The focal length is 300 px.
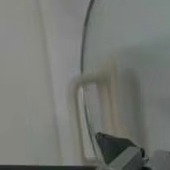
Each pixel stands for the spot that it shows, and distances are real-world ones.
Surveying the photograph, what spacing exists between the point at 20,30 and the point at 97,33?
0.293m

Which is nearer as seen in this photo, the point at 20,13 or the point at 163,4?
the point at 163,4

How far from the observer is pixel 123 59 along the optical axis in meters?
0.331

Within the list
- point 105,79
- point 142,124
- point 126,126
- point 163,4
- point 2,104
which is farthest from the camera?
point 2,104

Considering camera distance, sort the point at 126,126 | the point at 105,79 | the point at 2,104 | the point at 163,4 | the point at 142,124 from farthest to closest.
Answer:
the point at 2,104, the point at 105,79, the point at 126,126, the point at 142,124, the point at 163,4

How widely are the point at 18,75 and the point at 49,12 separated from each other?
0.153 m

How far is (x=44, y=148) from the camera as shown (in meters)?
0.646

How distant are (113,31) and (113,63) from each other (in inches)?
1.47

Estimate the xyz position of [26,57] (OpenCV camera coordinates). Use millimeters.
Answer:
(-124, -58, 626)

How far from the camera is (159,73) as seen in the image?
277 millimetres

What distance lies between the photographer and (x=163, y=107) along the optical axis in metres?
0.281

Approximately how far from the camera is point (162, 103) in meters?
0.281

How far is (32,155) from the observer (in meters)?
0.639

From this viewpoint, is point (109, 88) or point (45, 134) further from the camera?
point (45, 134)

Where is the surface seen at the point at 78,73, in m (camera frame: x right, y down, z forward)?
(-0.011, -0.018, 0.467)

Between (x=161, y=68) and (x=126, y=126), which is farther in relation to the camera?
(x=126, y=126)

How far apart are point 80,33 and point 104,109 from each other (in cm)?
11.5

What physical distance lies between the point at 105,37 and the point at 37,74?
30.6 centimetres

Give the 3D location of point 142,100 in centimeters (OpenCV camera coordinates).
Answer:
(5.4, 1.5, 31.2)

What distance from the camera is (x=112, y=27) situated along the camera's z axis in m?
0.339

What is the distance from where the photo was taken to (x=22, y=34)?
62.2 centimetres

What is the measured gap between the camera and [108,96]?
0.382 meters
